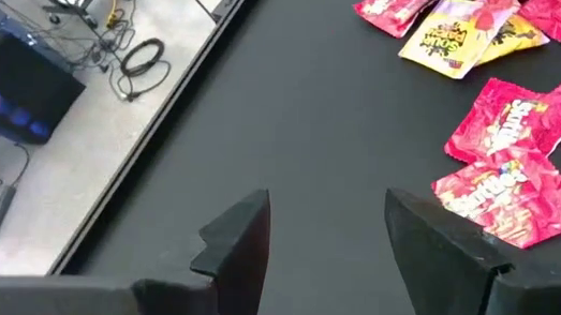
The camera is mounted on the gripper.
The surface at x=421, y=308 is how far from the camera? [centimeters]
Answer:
8.3
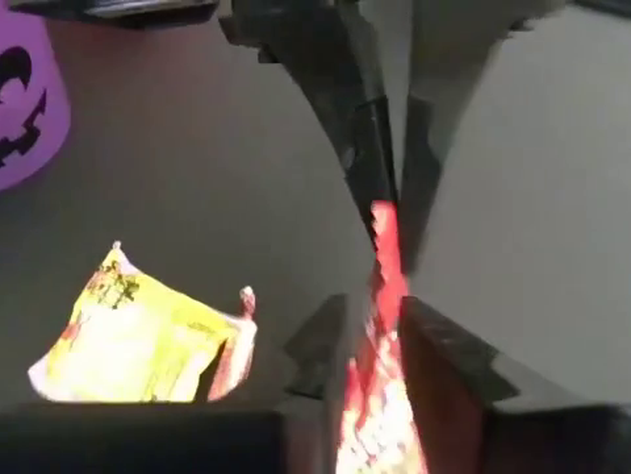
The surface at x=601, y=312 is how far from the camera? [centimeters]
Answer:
24.8
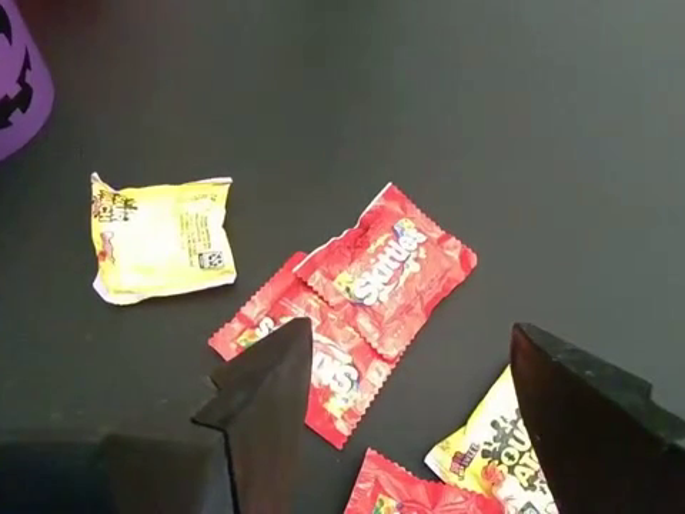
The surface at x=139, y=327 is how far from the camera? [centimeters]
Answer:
24.6
